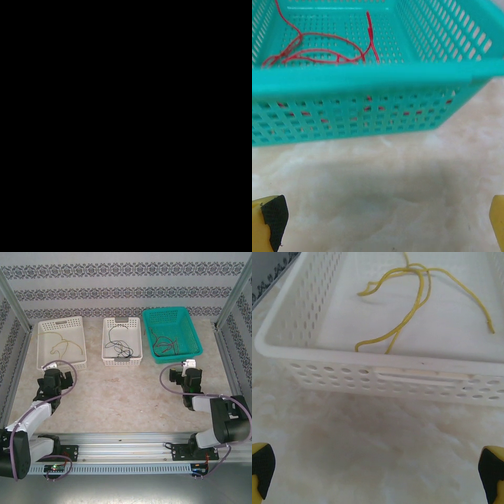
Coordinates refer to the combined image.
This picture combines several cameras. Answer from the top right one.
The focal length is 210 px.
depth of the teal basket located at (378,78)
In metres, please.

It's about 0.103 metres away.

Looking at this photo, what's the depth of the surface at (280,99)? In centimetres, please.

Estimated at 12.1 centimetres.

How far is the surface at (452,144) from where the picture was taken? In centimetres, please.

20.6 centimetres from the camera.

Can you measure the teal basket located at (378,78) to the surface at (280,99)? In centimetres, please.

Straight line: 6.0 centimetres.

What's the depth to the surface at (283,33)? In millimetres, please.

About 308 millimetres from the camera.

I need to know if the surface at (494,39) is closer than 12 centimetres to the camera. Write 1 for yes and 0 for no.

0

